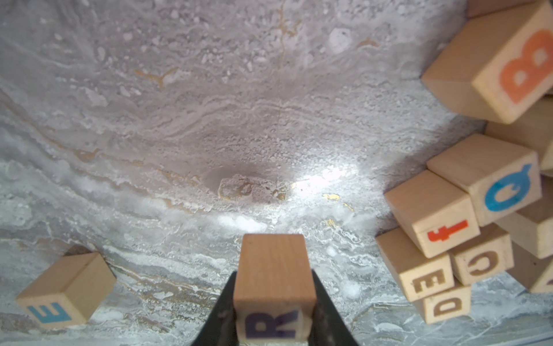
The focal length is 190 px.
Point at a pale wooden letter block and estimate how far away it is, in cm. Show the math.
Location: (60, 300)
Edges: (49, 268), (91, 315)
Span in the image = √((91 - 49)² + (315 - 268)²) = 63 px
Actual span ≈ 4.1 cm
Depth = focal length × actual span / span in the image = 190 × 4.1 / 63 = 12.4 cm
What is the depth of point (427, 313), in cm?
13.2
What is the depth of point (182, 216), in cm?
13.0
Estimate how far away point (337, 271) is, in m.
0.155
